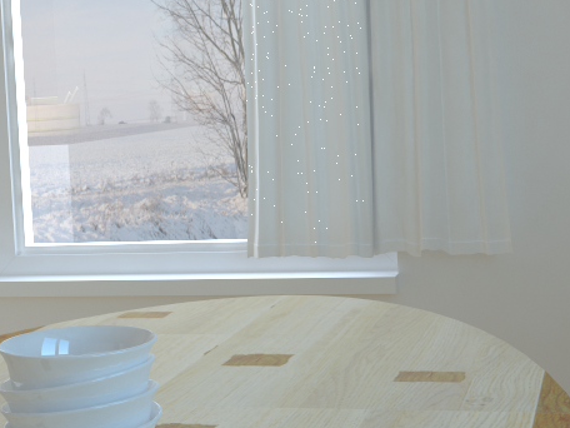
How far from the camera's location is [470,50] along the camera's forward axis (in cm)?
308

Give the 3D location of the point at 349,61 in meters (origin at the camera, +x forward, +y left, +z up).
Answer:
(3.14, -0.18, 0.43)

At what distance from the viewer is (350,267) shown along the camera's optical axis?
3.39 m

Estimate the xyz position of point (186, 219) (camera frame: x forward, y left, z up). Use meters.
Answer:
(3.56, 0.31, -0.01)

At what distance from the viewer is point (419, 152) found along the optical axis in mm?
3101

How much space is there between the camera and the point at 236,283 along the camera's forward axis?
339 cm

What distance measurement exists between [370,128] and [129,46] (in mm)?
867

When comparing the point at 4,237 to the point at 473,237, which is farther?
the point at 4,237

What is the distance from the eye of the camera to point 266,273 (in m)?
3.44

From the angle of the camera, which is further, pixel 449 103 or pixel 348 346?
pixel 449 103

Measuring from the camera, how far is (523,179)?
3145 millimetres

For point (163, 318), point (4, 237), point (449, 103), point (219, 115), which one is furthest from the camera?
point (4, 237)

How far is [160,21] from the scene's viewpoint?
11.5 feet

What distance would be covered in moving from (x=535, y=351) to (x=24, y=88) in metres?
1.83

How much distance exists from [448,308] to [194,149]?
0.94 m

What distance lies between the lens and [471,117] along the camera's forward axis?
3.10 metres

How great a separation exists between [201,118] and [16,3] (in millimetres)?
747

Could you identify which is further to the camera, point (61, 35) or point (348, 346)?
point (61, 35)

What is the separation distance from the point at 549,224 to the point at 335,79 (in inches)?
29.0

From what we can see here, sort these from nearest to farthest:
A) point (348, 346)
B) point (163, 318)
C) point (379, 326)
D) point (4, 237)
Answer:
point (348, 346) → point (379, 326) → point (163, 318) → point (4, 237)

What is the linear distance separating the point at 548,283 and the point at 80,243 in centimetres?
151

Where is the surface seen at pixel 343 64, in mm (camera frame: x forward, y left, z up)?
(3123, -165, 425)

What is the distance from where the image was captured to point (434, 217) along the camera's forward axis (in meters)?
3.11
